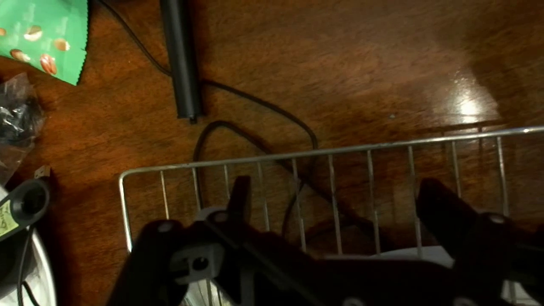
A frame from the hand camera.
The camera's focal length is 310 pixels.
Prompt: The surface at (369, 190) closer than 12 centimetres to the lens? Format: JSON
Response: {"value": false}

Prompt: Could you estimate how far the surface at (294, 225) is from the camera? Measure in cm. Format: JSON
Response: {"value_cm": 22.2}

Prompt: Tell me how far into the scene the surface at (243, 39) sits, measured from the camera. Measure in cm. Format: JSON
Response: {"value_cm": 21.0}

